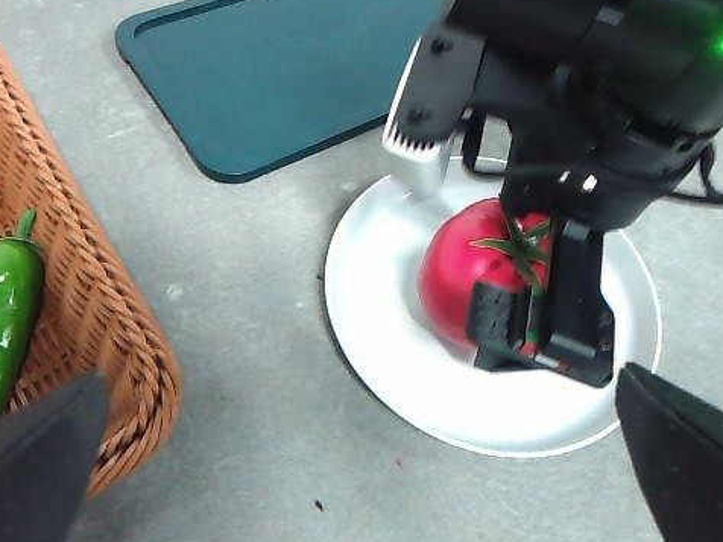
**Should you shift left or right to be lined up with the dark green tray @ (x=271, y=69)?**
Left for the dark green tray @ (x=271, y=69).

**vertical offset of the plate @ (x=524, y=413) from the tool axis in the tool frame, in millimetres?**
The plate @ (x=524, y=413) is 145 mm down.

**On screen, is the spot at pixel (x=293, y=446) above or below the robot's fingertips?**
The spot at pixel (x=293, y=446) appears below the robot's fingertips in the photo.

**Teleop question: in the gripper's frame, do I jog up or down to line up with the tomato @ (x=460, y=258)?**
The gripper should go down.

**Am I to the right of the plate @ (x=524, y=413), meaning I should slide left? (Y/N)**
N

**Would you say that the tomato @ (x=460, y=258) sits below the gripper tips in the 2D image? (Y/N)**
N.

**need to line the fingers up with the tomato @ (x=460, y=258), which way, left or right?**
Hmm, right.

